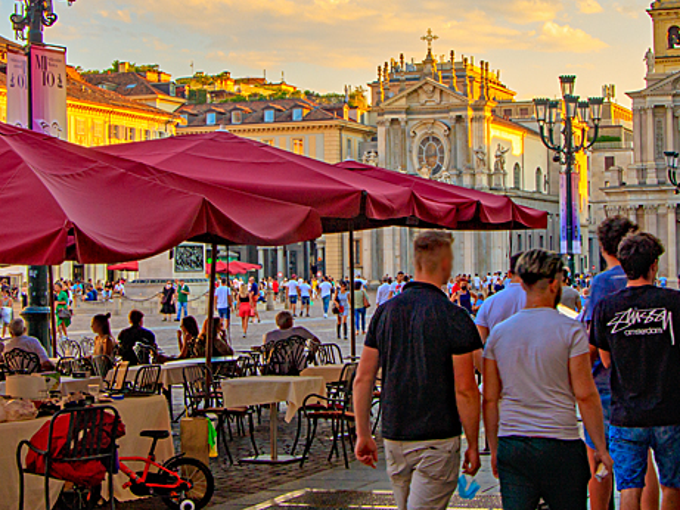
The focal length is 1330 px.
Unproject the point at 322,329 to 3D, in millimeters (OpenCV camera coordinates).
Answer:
(-519, 2162, 38849)

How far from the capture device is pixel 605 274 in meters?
7.45

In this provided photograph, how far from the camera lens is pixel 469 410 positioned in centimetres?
556

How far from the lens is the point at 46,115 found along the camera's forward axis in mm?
13291

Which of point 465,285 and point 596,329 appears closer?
point 596,329

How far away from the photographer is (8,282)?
60.5 meters

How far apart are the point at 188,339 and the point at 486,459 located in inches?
217

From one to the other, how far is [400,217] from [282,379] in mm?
2366

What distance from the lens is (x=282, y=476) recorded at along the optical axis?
1081 cm

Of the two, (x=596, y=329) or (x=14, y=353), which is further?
(x=14, y=353)

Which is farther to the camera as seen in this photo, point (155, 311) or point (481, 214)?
point (155, 311)

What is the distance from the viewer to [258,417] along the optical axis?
14530 mm

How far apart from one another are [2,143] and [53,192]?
3.59ft

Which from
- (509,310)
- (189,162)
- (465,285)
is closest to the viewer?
(509,310)

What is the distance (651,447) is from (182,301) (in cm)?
3222

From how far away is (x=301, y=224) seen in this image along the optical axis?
10186 mm

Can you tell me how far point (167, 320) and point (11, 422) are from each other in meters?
34.5

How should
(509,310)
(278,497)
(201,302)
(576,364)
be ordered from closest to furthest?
(576,364)
(509,310)
(278,497)
(201,302)

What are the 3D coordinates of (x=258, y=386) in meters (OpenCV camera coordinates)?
(-0.72, 1.18, 11.90)

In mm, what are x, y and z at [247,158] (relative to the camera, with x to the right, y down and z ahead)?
(-907, -944, 12990)

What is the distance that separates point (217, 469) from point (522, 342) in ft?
20.4

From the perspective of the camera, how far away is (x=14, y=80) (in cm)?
1310

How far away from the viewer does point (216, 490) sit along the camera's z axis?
10.2m
